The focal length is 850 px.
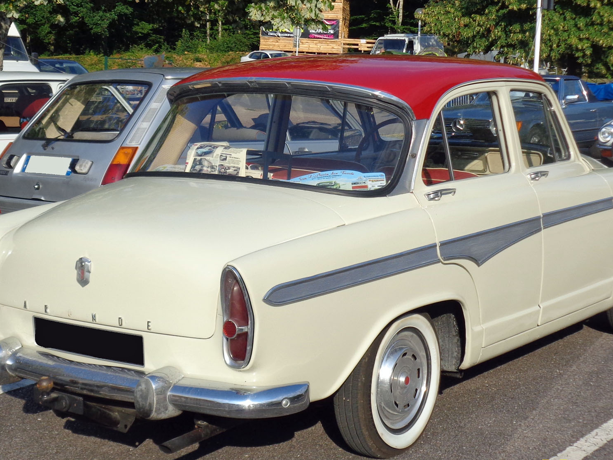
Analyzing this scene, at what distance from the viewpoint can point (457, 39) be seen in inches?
1122

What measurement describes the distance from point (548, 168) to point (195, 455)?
2.46 m

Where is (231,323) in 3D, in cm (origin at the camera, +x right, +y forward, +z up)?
(-28, 313, -34)

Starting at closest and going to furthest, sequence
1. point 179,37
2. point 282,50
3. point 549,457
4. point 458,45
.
point 549,457
point 458,45
point 282,50
point 179,37

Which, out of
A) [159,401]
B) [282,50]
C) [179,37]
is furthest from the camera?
[179,37]

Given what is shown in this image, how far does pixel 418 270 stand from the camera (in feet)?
11.9

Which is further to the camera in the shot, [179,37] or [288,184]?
[179,37]

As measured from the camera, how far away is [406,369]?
3.75m

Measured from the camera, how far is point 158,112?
7.05 meters

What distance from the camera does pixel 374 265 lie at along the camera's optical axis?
136 inches

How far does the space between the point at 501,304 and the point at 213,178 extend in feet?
5.04

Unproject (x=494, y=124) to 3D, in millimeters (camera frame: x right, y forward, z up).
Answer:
(997, 4470, 559)

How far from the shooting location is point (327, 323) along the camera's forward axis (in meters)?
3.27

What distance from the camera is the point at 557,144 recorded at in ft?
16.2

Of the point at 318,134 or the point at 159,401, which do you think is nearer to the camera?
the point at 159,401

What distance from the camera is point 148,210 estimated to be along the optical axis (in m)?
3.63

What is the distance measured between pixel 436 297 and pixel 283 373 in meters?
0.89

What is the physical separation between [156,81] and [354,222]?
4.03 m

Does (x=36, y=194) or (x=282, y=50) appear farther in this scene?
(x=282, y=50)

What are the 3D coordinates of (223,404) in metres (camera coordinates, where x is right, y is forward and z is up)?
(-0.30, 3.07, -0.63)

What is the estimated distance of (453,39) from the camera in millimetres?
28522

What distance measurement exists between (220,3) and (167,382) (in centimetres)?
1156

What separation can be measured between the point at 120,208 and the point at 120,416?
903 mm
